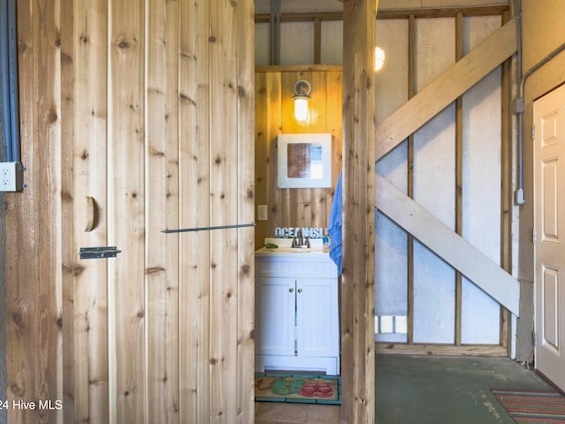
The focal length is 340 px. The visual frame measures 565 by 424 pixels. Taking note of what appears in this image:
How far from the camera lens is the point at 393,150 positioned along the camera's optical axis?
3127 millimetres

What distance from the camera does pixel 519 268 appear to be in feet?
9.57

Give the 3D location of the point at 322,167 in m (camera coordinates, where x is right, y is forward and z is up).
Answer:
(0.37, 3.07, 0.40)

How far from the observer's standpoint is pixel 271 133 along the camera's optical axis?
313 cm

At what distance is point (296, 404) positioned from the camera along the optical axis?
2.31 m

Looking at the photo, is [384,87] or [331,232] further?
[384,87]

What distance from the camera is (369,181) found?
72.1 inches

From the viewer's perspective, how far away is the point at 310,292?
8.59 feet

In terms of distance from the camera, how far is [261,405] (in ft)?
7.61

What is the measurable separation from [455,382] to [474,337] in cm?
67

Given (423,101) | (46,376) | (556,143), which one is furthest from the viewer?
(423,101)

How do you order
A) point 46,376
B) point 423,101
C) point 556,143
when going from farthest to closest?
point 423,101 → point 556,143 → point 46,376

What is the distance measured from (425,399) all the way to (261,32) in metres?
3.41

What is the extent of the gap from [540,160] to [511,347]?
165 centimetres

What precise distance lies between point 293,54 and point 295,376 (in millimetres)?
2854

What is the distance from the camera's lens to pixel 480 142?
3056mm

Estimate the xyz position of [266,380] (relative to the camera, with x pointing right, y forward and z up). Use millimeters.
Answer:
(-124, 2610, -1301)

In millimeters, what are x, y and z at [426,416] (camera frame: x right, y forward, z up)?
(935, 2167, -1327)

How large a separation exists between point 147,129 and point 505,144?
3.00 metres

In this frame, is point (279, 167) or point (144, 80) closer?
point (144, 80)

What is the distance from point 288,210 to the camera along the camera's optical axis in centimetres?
312

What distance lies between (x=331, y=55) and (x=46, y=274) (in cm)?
286
